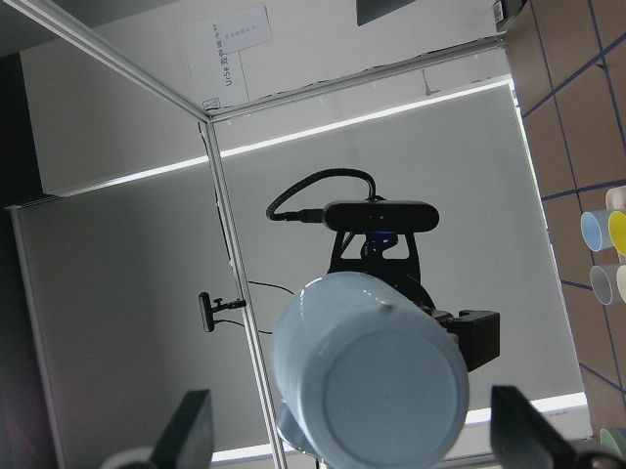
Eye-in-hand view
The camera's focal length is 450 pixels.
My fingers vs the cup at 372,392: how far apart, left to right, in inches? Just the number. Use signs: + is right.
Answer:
+0.4
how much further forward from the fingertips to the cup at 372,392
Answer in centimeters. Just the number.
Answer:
2.3
